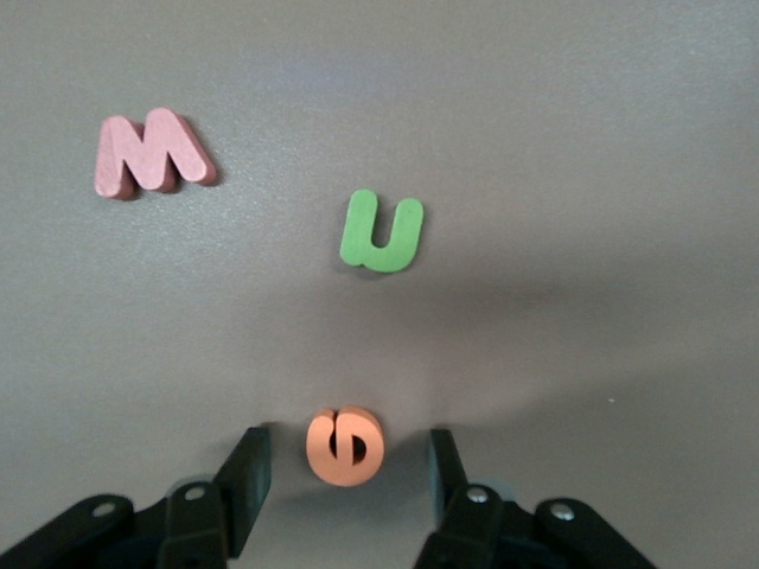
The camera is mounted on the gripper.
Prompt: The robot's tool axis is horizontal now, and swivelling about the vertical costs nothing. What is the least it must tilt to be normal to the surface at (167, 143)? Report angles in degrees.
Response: 89

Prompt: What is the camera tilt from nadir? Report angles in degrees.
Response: 5

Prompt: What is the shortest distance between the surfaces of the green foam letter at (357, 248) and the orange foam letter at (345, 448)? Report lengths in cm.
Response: 5

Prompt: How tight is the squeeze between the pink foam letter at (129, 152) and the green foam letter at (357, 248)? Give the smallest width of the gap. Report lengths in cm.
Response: 4

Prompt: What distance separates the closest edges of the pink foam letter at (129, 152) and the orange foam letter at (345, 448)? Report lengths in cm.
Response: 8

